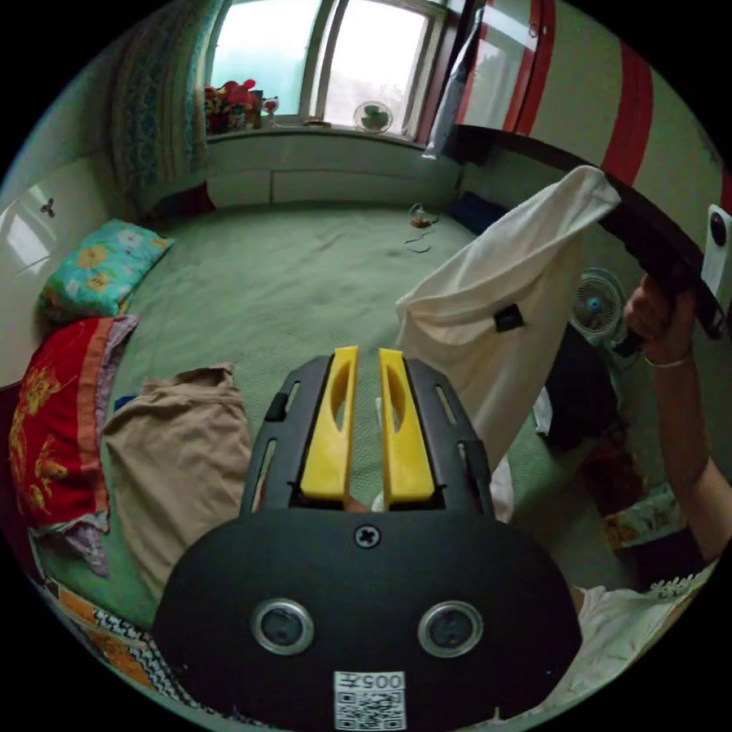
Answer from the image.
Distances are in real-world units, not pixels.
Question: What is the distance between point (450, 203) and point (459, 172), measured point to point? Use a full sentence.
Answer: The 3D distance between point (450, 203) and point (459, 172) comes to 26.0 cm.

Question: Work out how far point (459, 172) is from the camera's viewpoint. Use a full sentence.
Answer: In this image, the depth of point (459, 172) is roughly 124.8 cm.

Question: I'd like the distance from the camera to point (344, 159). Use a full sentence.
Answer: Measured from the camera, point (344, 159) is 102.5 cm away.

Question: How much further from the camera does point (337, 298) appear to be than point (240, 463)? Use a full sentence.
Answer: The distance from the camera to point (337, 298) exceeds that to point (240, 463) by 31.3 cm.

Question: Need depth of point (483, 176) from the camera. Use a full sentence.
Answer: The range from the camera to point (483, 176) is 112.7 cm.

